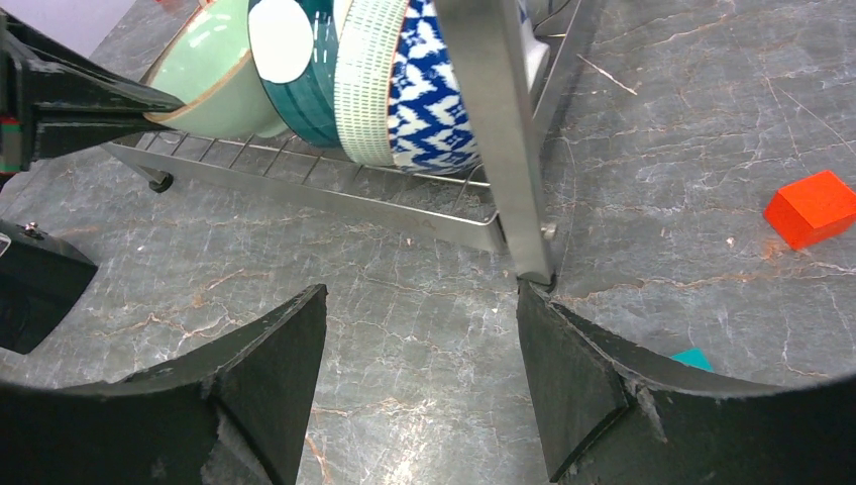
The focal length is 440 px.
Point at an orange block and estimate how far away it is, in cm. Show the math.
Location: (810, 212)
Edges: (800, 180), (823, 239)
Span in pixels = √((823 − 800)² + (239 − 180)²) = 63 px
True span ≈ 3.1 cm
Distance = focal length × true span ÷ span in pixels = 440 × 3.1 ÷ 63 = 21.7 cm
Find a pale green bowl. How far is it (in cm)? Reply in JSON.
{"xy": [203, 68], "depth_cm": 29.6}
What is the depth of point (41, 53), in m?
0.23
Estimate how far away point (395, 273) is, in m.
0.30
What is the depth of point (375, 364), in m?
0.27
